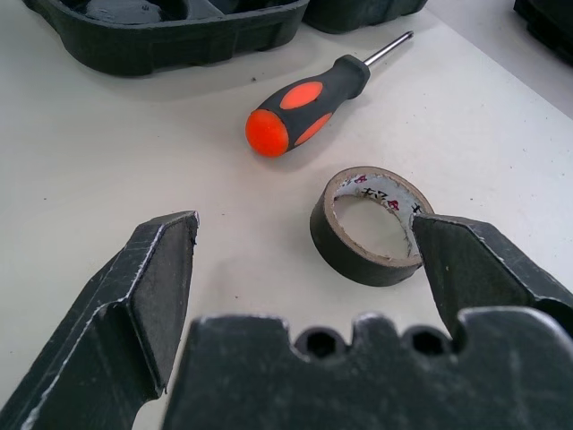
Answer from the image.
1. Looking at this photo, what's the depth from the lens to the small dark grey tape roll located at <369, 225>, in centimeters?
15.9
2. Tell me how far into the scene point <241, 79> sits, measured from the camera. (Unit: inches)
7.5
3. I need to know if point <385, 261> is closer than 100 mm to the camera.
no
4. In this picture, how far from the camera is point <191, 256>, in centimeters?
10.2
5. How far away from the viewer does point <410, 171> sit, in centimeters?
18.7
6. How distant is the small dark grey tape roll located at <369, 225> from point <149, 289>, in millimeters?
114
